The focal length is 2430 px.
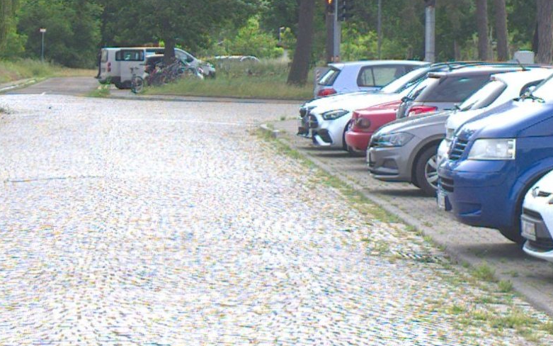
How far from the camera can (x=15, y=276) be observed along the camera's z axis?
653 inches

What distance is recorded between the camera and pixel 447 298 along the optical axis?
16.5 meters

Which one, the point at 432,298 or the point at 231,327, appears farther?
the point at 432,298

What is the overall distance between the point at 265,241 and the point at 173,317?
20.3ft

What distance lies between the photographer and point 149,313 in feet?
47.2

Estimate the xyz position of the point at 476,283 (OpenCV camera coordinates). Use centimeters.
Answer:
(147, 80, 1793)

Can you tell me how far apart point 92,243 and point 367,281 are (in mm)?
3133

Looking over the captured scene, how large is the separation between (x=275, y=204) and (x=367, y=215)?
3.50ft

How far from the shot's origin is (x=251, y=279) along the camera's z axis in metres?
17.0

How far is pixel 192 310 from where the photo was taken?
14.9 metres

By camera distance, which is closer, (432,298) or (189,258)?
(432,298)

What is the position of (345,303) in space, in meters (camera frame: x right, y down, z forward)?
(0.44, 0.83, 15.64)

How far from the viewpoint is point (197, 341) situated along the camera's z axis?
1302cm

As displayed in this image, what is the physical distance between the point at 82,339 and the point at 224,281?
379cm

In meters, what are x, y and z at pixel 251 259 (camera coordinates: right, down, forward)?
(-0.19, 0.65, 18.71)

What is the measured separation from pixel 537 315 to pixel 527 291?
171 centimetres

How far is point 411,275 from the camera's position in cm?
1819

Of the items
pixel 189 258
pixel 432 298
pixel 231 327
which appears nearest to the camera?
pixel 231 327

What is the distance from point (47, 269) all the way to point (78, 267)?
0.30 meters

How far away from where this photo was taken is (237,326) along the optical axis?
45.6 ft

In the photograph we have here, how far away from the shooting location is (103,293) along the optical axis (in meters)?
15.6

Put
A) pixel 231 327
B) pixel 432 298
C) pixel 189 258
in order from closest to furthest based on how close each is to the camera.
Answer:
pixel 231 327
pixel 432 298
pixel 189 258
